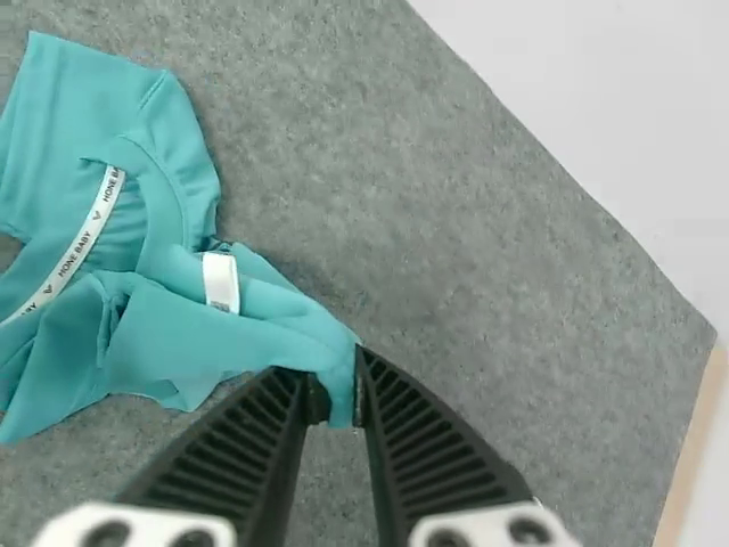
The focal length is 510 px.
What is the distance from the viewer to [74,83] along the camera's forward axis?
0.308 m

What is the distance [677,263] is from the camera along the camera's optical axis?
0.523 meters

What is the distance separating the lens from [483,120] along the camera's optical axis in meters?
0.461

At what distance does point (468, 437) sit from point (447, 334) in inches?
12.49

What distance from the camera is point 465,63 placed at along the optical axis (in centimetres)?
45.9

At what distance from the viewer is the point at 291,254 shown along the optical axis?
35.8cm

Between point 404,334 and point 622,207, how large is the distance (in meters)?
0.264

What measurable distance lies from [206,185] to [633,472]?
458 mm

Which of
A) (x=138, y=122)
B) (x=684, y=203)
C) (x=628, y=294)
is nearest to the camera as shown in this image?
(x=138, y=122)

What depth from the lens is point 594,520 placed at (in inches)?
18.01

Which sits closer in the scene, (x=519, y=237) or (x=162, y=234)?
(x=162, y=234)

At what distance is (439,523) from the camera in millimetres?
75

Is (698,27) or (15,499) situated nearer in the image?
(15,499)

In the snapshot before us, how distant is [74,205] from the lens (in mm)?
294

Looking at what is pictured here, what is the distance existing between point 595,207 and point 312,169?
0.299 m

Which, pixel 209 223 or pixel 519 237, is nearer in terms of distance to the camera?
pixel 209 223

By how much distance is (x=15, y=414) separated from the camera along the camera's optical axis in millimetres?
255

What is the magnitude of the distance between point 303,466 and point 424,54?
34.2 cm

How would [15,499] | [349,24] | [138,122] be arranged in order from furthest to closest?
[349,24] → [138,122] → [15,499]

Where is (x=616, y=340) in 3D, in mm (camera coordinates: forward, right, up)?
(502, 235, -64)

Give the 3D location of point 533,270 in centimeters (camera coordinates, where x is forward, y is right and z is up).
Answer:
(46.4, 14.3, 0.3)

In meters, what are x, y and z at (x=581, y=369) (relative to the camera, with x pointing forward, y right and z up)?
(0.475, 0.190, -0.088)

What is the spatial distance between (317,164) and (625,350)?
1.156 feet
